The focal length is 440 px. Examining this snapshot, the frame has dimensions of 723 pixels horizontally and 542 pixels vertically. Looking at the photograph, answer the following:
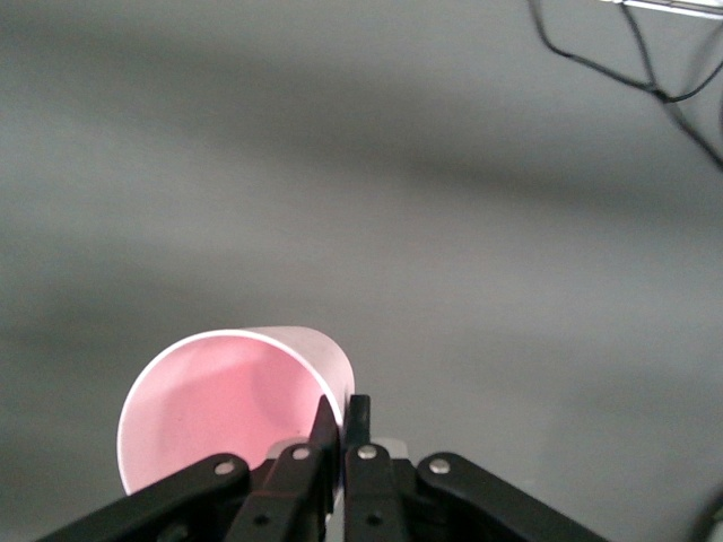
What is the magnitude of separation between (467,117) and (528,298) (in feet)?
0.646

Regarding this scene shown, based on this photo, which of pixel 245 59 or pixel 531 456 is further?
pixel 531 456

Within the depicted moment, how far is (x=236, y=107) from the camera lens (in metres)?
0.429

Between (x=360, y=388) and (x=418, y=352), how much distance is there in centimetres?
7.5

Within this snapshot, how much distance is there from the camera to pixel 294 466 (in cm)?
11.3

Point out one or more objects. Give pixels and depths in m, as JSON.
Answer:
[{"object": "cup", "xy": [216, 405], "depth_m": 0.182}]

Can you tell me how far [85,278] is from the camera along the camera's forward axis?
45.8 cm

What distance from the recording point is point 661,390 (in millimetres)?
480

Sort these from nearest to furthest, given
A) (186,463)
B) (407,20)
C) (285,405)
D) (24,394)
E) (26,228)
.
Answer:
(186,463)
(285,405)
(407,20)
(26,228)
(24,394)

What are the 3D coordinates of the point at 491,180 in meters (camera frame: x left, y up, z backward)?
(-0.129, 0.094, -0.442)

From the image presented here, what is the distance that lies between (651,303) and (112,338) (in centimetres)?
58.0

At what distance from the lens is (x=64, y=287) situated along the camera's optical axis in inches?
18.08

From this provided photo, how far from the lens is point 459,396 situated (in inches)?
18.90

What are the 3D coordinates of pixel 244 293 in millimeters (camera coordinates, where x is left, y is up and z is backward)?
(126, -21, -460)

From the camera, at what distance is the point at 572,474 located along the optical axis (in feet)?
1.630

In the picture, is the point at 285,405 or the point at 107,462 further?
the point at 107,462

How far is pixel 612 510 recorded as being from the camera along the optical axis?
1.656 feet

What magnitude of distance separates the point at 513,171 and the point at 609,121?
0.106 metres
